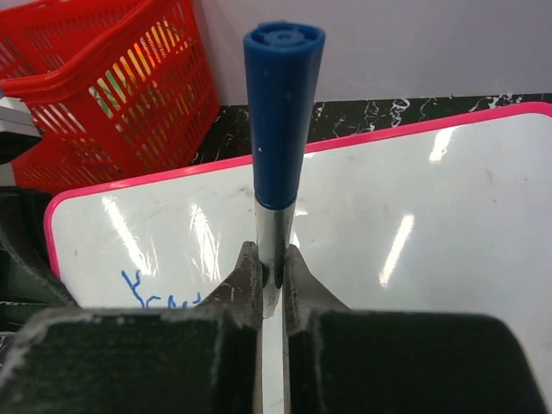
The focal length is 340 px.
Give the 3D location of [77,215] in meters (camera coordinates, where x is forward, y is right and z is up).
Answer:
(0.256, -0.155, -0.003)

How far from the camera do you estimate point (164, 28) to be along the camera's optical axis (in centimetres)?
46.6

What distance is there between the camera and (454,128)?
0.650 feet

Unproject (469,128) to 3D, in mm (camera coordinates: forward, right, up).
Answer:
(196, 111, 48)

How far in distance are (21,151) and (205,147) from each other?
363mm

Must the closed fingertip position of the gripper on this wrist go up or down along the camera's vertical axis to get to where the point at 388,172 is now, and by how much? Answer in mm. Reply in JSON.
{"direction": "up", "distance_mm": 43}

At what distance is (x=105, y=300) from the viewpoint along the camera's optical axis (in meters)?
0.248

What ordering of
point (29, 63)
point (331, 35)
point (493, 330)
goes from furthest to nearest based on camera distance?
point (29, 63), point (331, 35), point (493, 330)

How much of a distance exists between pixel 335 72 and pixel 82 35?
0.473 m

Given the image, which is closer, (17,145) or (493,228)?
(493,228)

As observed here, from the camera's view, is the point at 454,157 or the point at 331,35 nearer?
the point at 454,157

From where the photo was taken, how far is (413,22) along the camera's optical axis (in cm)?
46.4

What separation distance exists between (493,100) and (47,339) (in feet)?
1.977

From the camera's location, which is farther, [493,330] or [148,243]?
[148,243]

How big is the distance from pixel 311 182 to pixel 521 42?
0.428 metres

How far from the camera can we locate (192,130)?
22.47 inches

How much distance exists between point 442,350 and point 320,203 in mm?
187

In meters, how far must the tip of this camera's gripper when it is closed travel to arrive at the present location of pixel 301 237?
0.072

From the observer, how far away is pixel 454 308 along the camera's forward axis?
0.192m

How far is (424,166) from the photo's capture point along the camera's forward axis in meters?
0.202

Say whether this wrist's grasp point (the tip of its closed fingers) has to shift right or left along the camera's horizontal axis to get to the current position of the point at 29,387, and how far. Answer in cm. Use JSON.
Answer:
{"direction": "left", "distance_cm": 2.0}

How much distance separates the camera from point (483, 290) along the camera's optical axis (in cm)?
19.0

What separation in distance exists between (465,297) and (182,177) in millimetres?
194

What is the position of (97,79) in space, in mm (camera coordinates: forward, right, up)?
(367, -199, 144)

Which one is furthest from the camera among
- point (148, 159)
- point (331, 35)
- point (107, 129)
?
point (331, 35)

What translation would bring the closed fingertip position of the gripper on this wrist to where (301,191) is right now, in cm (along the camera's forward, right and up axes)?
(7.1, 1.6, 3.2)

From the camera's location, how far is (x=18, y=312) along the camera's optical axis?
0.241 meters
